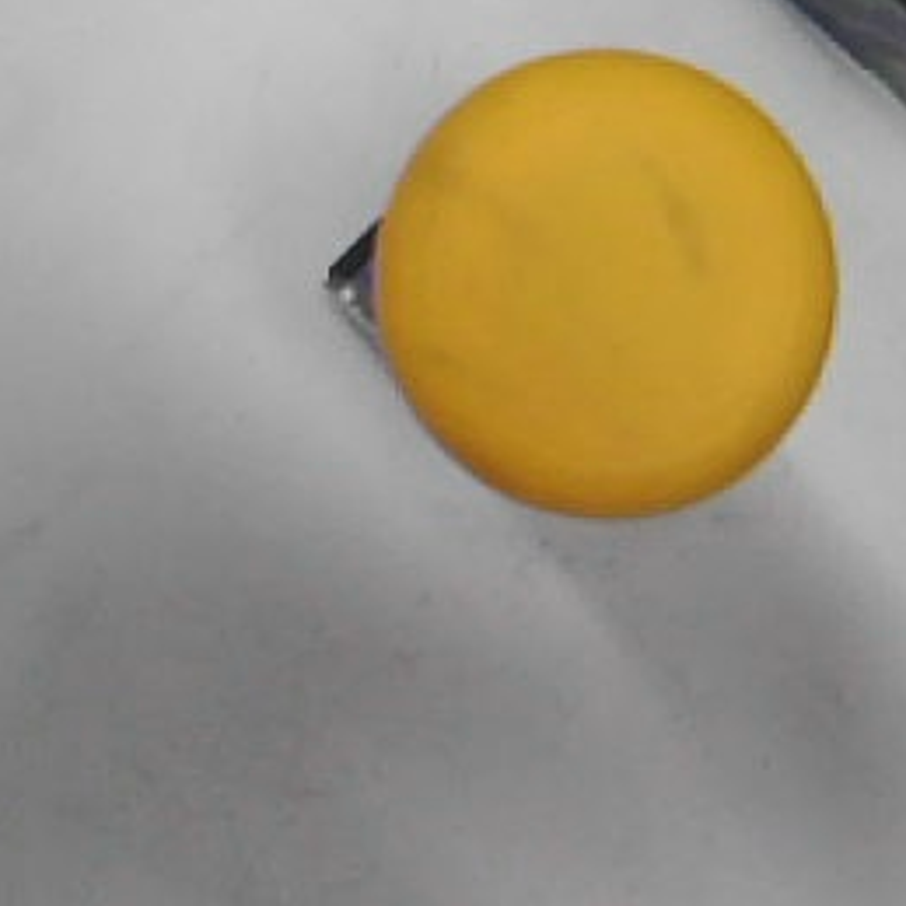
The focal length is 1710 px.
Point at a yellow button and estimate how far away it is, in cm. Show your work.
Pixel: (606, 260)
Endpoints: (443, 119), (772, 448)
Apparent span = sqrt((772 - 443)^2 + (448 - 119)^2) = 465 px
Physical span: about 3.8 cm
Depth = focal length * physical span / apparent span = 1710 * 3.8 / 465 = 14.0 cm
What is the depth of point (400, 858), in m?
0.204
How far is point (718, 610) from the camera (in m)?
0.210
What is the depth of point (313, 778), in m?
0.204
